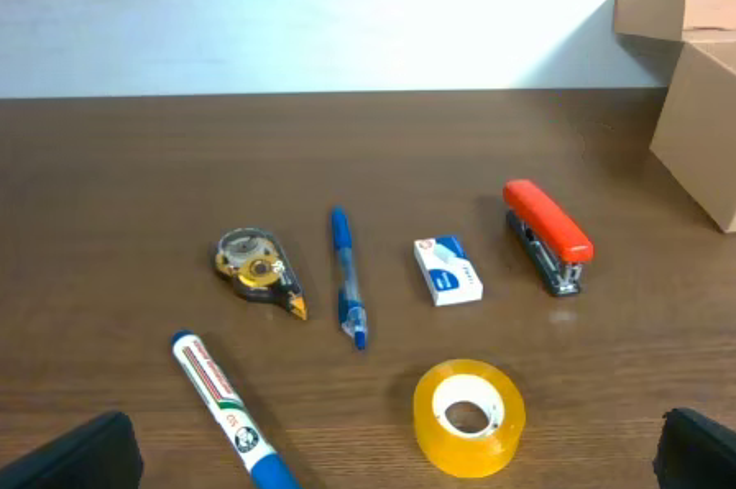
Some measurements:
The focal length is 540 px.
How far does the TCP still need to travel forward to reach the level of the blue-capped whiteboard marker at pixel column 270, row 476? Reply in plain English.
Something like 9.7 cm.

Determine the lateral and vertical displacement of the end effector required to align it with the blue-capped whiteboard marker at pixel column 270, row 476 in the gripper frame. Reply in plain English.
6.0 cm left and 12.3 cm down in the gripper's own frame.

